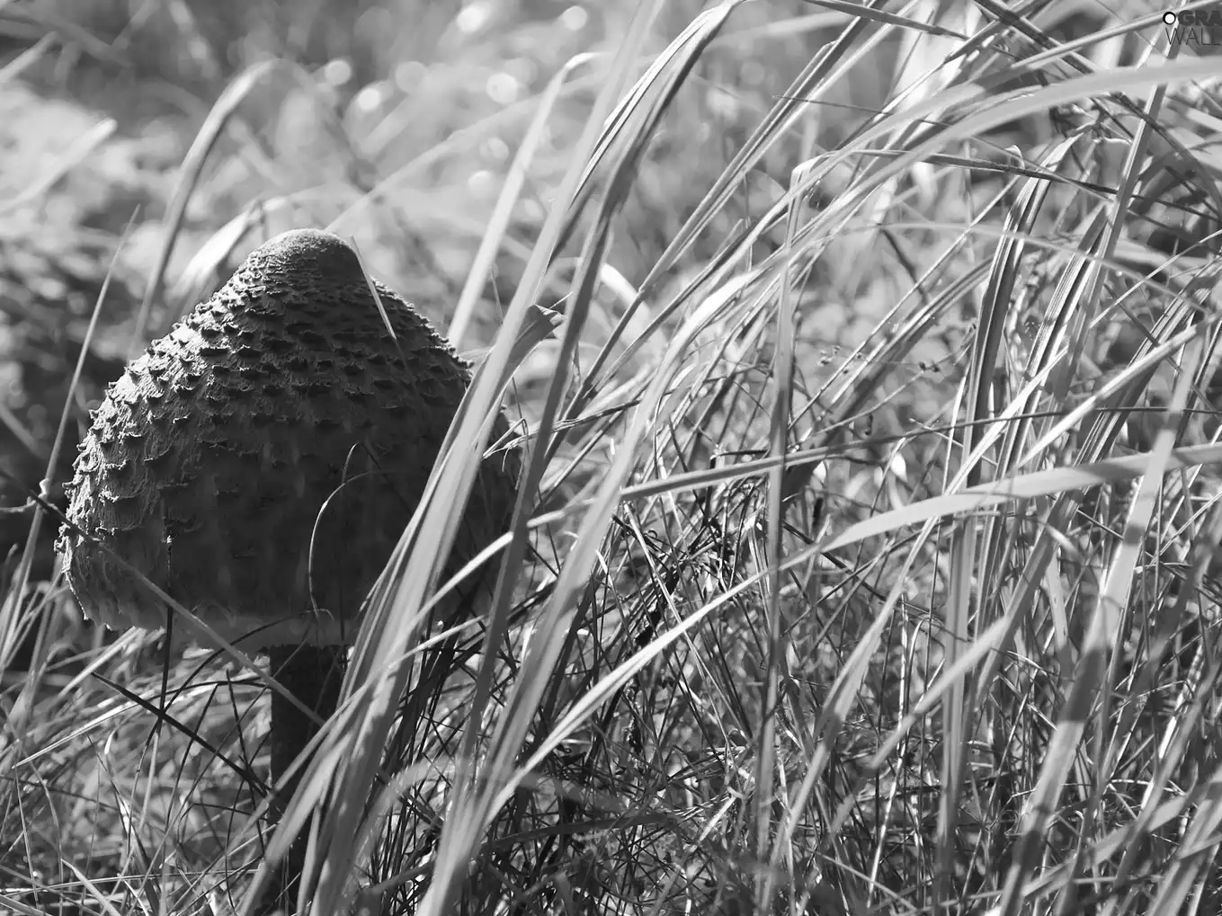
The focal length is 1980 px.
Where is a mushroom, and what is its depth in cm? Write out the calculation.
Position in the image: (271, 473)
Edge pixels: (280, 887), (348, 245)
Apparent size = sqrt((348 - 280)^2 + (887 - 245)^2) = 646 px
Real size ≈ 14.0 cm
Depth = focal length * real size / apparent size = 1980 * 14.0 / 646 = 42.9 cm
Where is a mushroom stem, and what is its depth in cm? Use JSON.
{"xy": [282, 752], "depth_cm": 45.3}
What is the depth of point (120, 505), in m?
0.430
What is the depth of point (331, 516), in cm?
42.1
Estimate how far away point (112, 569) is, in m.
0.433
